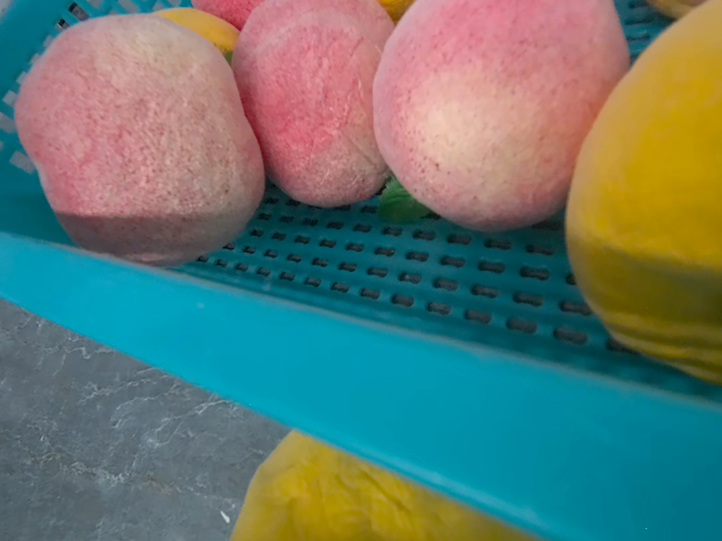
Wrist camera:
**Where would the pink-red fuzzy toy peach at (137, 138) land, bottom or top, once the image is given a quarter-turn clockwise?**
top

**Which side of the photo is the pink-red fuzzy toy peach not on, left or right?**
right

